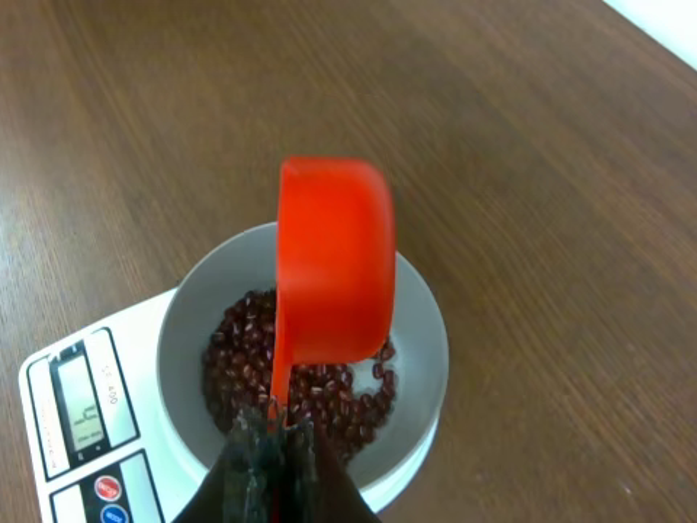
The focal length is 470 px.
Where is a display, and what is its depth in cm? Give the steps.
Location: (82, 411)
Endpoints: (71, 360), (89, 445)
Apparent span = √((89 - 71)² + (445 - 360)²) = 87 px
Real span ≈ 4.9 cm
Depth = focal length × real span / apparent span = 470 × 4.9 / 87 = 26.5 cm
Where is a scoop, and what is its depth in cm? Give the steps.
Location: (334, 318)
Endpoints: (278, 280), (394, 284)
Apparent span = √((394 - 278)² + (284 - 280)²) = 116 px
Real span ≈ 2.7 cm
Depth = focal length × real span / apparent span = 470 × 2.7 / 116 = 10.9 cm
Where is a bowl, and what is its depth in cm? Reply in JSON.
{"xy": [234, 270], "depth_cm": 23.0}
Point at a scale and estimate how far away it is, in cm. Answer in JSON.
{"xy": [118, 471], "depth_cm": 24.1}
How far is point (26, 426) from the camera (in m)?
0.276
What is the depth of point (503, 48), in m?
0.383
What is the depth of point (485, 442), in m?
0.253
